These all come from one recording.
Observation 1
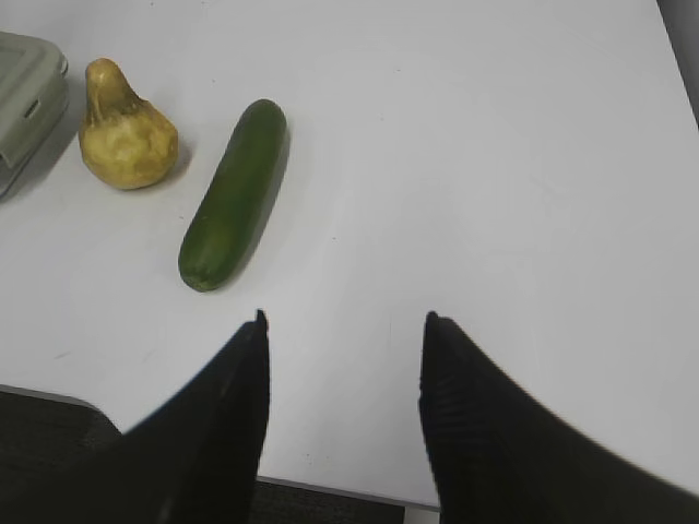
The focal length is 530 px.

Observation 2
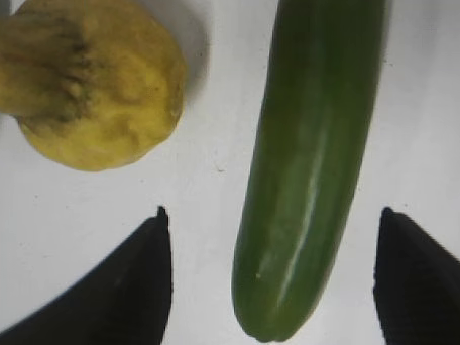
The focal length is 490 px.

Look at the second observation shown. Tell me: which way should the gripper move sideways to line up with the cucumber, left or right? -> right
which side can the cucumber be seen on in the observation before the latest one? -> left
